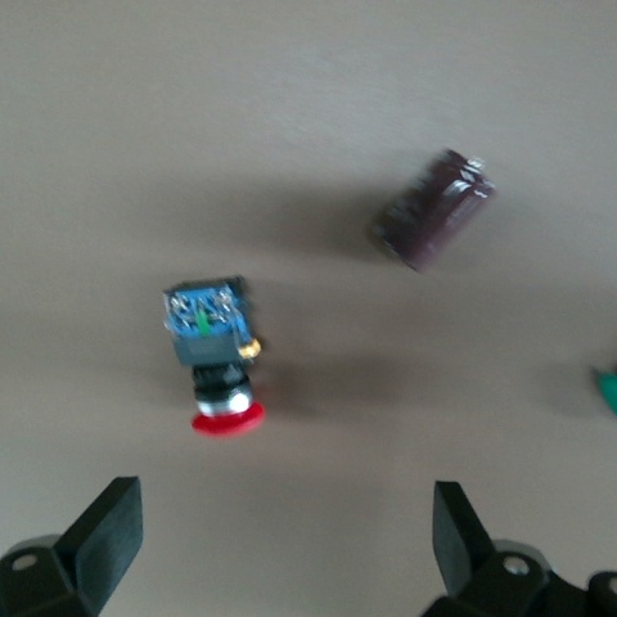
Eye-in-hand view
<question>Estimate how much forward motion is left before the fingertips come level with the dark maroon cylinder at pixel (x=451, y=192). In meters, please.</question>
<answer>0.068 meters.</answer>
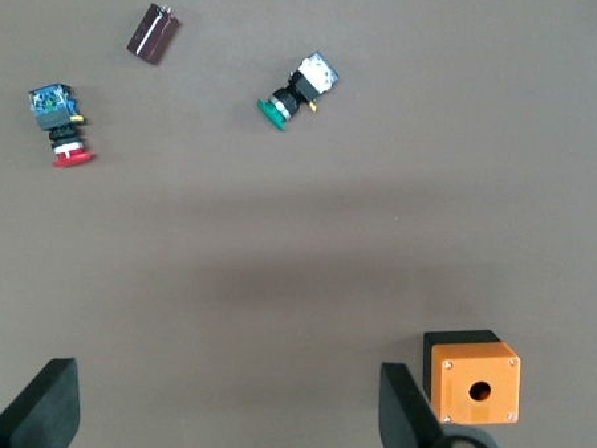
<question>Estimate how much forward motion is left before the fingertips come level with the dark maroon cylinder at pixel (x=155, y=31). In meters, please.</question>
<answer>0.349 meters.</answer>
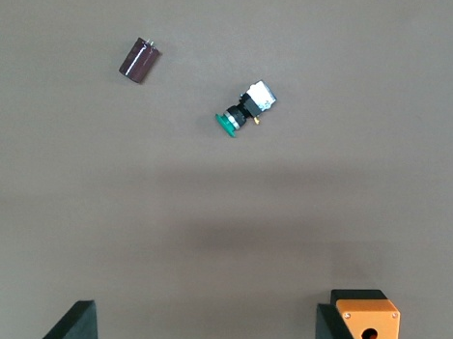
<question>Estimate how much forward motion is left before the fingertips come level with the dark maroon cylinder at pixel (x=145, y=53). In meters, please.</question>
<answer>0.335 meters.</answer>
